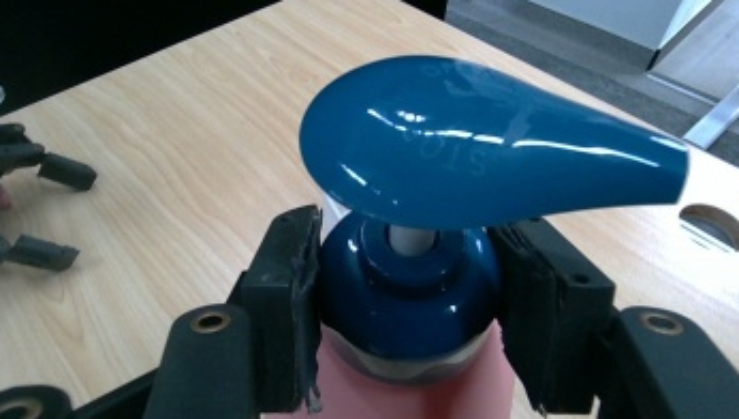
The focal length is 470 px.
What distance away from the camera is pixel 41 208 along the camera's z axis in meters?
0.392

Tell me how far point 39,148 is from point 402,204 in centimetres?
41.8

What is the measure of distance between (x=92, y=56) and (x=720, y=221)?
1113 mm

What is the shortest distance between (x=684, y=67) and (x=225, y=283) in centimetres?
177.4

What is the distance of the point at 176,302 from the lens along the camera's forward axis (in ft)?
1.093

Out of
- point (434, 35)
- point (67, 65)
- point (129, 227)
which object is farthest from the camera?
point (67, 65)

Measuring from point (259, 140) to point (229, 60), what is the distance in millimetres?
147

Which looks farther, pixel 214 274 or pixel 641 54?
pixel 641 54

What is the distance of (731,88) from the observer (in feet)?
4.905

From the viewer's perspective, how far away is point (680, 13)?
1.481 meters

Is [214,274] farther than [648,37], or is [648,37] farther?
[648,37]

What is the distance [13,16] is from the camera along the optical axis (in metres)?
0.836

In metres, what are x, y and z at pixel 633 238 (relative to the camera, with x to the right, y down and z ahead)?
(0.208, 0.023, 0.367)

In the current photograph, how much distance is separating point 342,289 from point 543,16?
1.892 m

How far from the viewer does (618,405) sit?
67mm

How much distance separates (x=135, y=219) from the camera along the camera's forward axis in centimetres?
38.3

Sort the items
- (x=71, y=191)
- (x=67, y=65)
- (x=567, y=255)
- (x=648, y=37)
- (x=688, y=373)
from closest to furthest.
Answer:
(x=688, y=373), (x=567, y=255), (x=71, y=191), (x=67, y=65), (x=648, y=37)

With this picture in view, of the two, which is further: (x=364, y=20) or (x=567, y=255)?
(x=364, y=20)

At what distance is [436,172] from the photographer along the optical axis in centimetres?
6.0

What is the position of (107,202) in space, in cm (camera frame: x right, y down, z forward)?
(-22.6, -0.6, 39.6)

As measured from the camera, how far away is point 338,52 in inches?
21.30

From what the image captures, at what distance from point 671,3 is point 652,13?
5.9 cm

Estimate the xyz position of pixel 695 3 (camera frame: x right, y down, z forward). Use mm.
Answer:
(1076, -682, 1543)
